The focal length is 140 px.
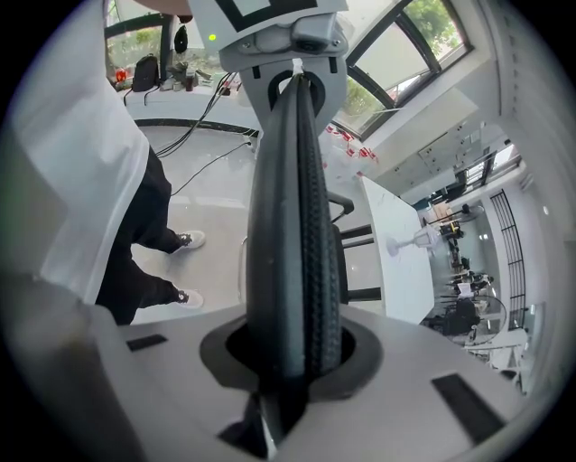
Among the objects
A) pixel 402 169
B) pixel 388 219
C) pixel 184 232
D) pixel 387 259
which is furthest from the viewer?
pixel 402 169

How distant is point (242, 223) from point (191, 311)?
733mm

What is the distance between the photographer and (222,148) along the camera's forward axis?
1155 mm

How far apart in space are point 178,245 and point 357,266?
5.345 ft

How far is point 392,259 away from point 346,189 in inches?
58.40

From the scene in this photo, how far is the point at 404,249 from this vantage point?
20.01 inches

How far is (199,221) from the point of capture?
3.022 ft

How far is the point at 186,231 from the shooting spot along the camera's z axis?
869 mm

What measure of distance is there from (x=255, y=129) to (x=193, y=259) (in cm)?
141.2

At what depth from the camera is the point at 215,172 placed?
3.513 feet

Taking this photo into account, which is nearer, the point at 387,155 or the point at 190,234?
the point at 190,234

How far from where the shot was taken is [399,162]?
120.2 cm

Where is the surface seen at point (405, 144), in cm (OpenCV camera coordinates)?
(136.3, -101.5, 109.3)

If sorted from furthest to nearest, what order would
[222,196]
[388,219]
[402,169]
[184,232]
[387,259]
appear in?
[402,169] > [222,196] > [184,232] > [388,219] > [387,259]

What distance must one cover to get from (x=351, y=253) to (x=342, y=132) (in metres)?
1.360

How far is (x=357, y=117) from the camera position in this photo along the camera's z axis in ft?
4.660

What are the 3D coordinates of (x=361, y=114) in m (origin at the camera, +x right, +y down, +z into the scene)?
(0.998, -1.610, 1.366)

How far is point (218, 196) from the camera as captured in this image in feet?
3.371

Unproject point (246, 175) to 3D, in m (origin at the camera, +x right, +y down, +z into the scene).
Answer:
(-0.385, -0.511, 1.185)

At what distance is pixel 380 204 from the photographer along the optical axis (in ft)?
1.718

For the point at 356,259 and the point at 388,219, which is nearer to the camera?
the point at 388,219

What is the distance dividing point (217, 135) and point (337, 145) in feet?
4.145
